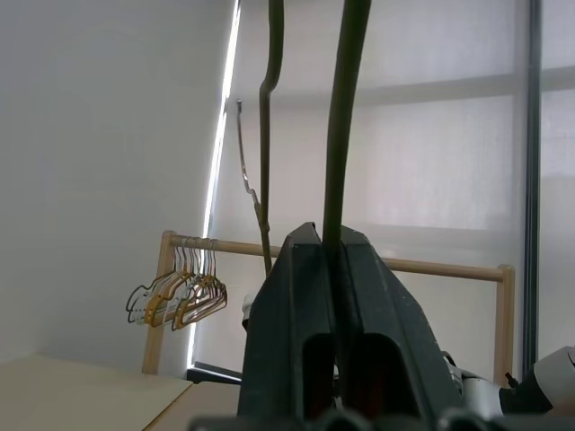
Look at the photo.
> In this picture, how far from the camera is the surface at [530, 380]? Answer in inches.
12.7 inches
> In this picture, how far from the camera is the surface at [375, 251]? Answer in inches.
2.9 inches
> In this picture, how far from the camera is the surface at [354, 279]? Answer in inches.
2.7 inches
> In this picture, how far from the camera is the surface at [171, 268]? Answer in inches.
32.6 inches
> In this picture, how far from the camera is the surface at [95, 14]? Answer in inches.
33.0 inches
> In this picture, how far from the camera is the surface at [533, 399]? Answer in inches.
12.5 inches
